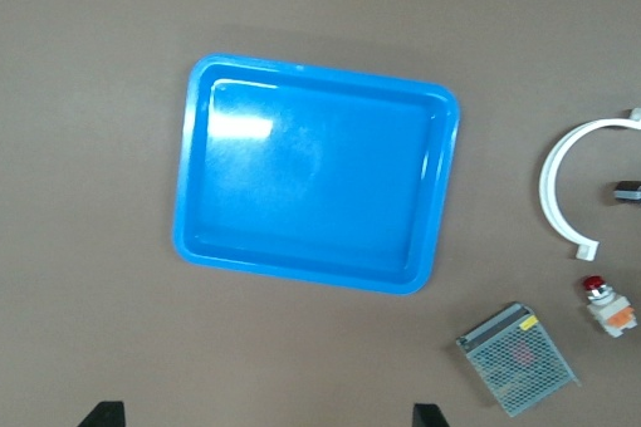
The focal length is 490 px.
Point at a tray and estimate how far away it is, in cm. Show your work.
Location: (313, 172)
Endpoints: (181, 155), (444, 193)
Size in pixels = √((444 − 181)² + (193 − 155)²) = 266 px
Physical size ≈ 33.4 cm
Depth = focal length × physical size ÷ size in pixels = 490 × 33.4 ÷ 266 = 61.5 cm
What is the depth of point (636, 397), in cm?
67.2
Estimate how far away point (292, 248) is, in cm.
65.4
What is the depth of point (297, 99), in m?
0.623
